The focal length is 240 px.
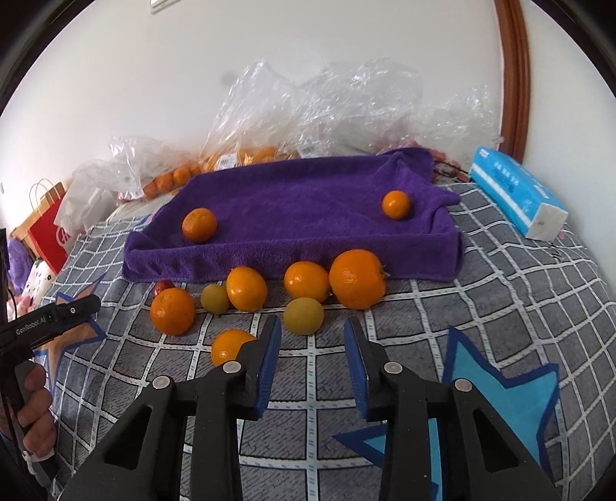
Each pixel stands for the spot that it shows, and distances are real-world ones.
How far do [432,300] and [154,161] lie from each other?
0.516 m

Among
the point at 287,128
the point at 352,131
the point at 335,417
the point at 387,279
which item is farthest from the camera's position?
the point at 287,128

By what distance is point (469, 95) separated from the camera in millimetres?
297

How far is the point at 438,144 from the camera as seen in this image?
36.4 cm

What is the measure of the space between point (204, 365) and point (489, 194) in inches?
15.37

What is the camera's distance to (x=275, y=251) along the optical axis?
18.6 centimetres

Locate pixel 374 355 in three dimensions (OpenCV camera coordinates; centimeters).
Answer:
(2.4, 3.5, 8.5)

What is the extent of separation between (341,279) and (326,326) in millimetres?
36

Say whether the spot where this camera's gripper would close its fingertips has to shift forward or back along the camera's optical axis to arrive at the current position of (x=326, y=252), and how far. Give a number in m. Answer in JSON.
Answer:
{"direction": "forward", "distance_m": 0.053}

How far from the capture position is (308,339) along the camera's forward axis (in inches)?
6.27

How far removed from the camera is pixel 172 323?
0.511ft

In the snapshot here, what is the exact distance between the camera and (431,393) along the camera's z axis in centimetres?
6.4

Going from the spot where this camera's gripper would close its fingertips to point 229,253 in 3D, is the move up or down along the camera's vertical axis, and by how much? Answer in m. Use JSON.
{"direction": "up", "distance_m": 0.044}

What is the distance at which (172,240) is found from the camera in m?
0.252

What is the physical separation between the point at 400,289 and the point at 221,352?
0.140 meters

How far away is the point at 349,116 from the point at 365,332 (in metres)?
0.318

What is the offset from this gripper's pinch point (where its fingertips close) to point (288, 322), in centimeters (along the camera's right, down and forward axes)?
(-1.7, 0.4, 2.9)

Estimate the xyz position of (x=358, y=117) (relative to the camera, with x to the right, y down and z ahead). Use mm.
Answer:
(71, -224, 314)

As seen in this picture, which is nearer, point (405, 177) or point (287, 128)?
point (405, 177)

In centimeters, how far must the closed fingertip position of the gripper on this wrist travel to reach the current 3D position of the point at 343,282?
4.2

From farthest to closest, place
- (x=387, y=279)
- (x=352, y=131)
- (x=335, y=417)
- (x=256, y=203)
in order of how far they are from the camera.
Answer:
(x=352, y=131) → (x=256, y=203) → (x=387, y=279) → (x=335, y=417)

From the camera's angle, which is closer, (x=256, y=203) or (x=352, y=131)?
(x=256, y=203)

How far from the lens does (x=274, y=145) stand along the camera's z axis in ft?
1.324

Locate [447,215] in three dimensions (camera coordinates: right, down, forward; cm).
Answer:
(12.7, -4.4, 19.5)

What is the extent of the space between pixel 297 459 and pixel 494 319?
0.167 m

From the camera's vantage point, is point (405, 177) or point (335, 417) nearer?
point (335, 417)

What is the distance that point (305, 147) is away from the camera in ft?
1.157
